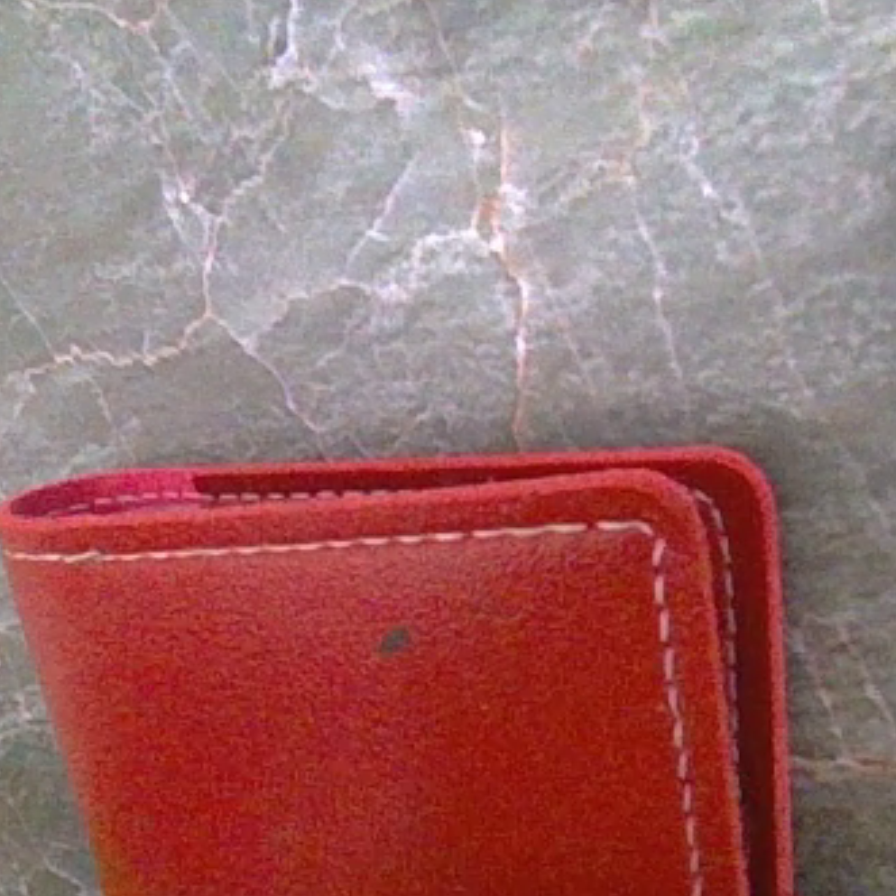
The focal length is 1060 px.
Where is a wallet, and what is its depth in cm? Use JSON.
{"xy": [391, 707], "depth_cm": 8.9}
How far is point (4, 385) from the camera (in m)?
0.121
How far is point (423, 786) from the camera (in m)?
0.091
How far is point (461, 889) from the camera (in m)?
0.093
